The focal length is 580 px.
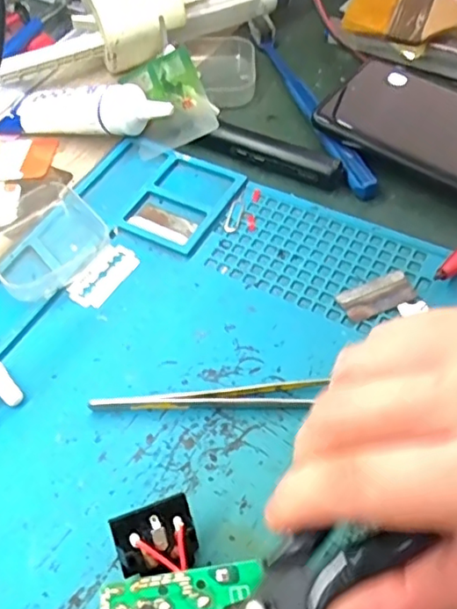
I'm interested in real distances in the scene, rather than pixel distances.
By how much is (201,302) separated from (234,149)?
11.4cm

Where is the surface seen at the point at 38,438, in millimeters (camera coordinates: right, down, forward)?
(-87, 61, 262)

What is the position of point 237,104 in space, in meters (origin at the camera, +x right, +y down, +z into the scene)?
(0.006, -0.137, 0.401)

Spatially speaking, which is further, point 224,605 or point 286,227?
point 286,227

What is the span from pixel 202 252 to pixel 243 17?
8.98 inches

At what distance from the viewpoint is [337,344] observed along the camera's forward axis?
0.29 m

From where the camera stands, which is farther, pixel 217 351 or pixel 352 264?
pixel 352 264

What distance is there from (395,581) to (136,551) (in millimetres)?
90

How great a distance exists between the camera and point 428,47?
401 mm

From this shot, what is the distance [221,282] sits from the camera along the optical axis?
310 mm

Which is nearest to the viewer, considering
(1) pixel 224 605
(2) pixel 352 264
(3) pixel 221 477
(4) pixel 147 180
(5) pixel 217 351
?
(1) pixel 224 605

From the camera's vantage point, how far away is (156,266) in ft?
1.05

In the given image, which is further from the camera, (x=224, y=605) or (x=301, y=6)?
(x=301, y=6)

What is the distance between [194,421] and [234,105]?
23.4cm

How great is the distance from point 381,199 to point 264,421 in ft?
0.52

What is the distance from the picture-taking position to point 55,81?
1.430 feet

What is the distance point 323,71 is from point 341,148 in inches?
3.74

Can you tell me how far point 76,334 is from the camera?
29.5 cm

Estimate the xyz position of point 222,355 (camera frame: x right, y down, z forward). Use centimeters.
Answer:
(-0.3, 2.5, 28.4)

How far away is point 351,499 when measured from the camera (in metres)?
0.17

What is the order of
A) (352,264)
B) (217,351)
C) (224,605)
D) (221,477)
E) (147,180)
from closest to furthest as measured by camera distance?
(224,605)
(221,477)
(217,351)
(352,264)
(147,180)

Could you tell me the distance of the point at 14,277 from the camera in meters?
0.31

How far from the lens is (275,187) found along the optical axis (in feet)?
1.17
